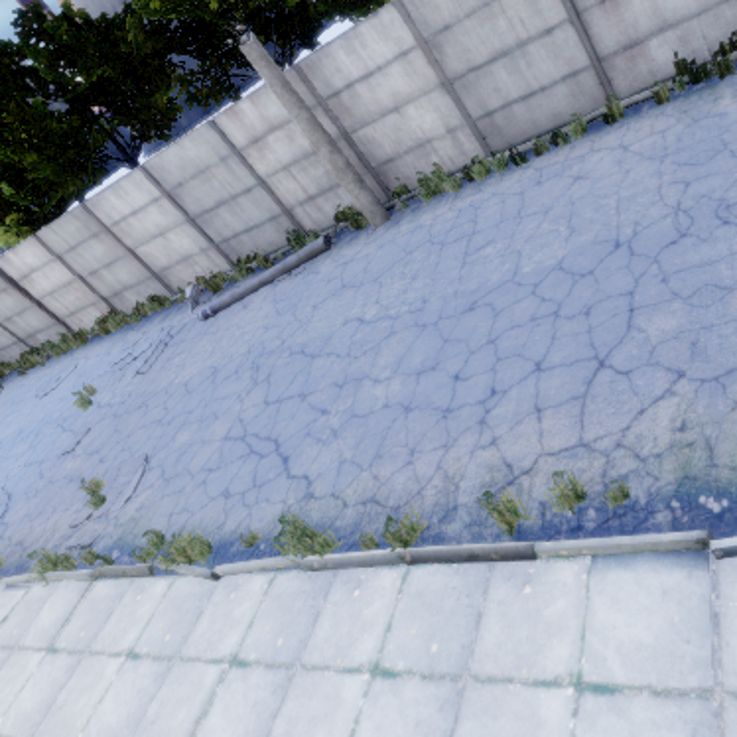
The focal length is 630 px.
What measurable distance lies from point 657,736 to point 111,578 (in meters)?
8.33

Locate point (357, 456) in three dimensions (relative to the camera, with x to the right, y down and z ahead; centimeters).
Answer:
(-8, 109, 850)

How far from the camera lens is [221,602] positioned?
323 inches

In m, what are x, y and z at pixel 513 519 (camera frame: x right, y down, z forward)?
(1.40, 1.40, 6.02)

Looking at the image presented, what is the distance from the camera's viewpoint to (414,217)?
44.0 feet

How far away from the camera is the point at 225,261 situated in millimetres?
19016

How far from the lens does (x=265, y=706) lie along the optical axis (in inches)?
261

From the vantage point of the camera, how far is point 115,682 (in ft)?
27.8

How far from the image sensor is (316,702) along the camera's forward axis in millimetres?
6228

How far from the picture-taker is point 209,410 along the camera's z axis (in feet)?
41.5

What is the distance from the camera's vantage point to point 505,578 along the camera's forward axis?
5722 mm

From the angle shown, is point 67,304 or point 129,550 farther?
point 67,304

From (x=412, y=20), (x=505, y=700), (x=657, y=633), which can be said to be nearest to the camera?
(x=657, y=633)

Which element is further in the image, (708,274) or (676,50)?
(676,50)

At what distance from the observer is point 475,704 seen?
5.15 metres

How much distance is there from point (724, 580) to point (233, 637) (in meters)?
5.26

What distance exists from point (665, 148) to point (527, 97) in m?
3.82

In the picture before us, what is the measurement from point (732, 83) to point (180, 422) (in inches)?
460

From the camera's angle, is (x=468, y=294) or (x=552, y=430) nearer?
(x=552, y=430)

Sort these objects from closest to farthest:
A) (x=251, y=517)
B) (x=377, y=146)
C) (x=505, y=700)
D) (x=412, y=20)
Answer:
1. (x=505, y=700)
2. (x=251, y=517)
3. (x=412, y=20)
4. (x=377, y=146)

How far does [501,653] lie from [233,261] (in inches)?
609

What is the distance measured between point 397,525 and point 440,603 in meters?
1.24

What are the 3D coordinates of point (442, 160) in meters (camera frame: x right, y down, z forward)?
(1.68, -4.71, 13.69)
